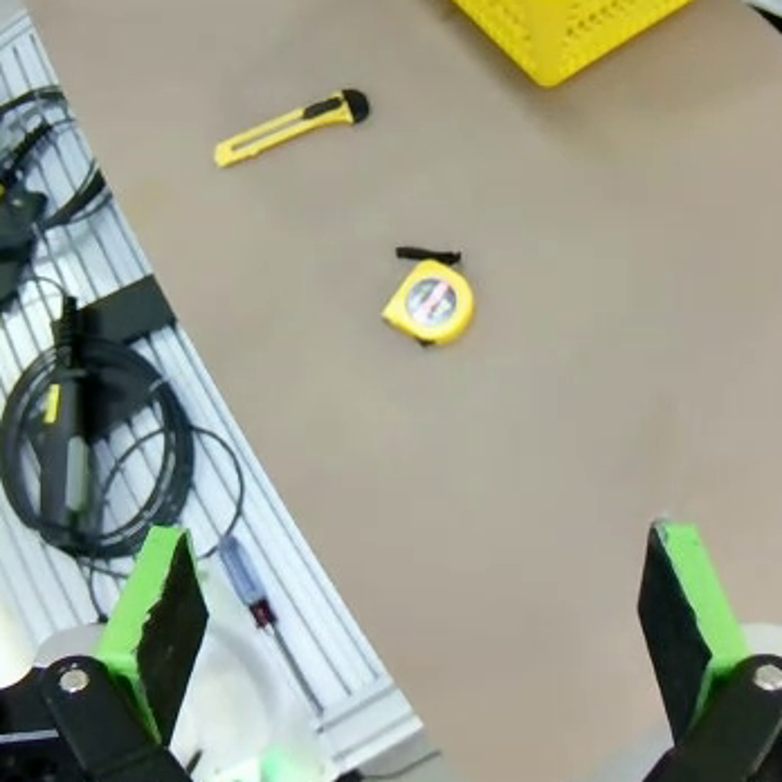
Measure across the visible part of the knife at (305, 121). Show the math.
Actual size ~ 14.5 cm
Opposite edges: (214, 153), (367, 100)
Size in pixels = sqrt((367 - 214)**2 + (153 - 100)**2) = 162 px
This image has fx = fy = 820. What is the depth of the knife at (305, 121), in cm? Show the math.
Depth = focal length * actual size / size in pixels = 820 * 14.5 / 162 = 73.4 cm
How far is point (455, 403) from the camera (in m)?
0.610
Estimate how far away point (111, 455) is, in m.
0.783
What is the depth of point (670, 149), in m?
0.658
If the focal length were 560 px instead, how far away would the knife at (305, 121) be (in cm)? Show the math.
Depth = focal length * actual size / size in pixels = 560 * 14.5 / 162 = 50.1 cm
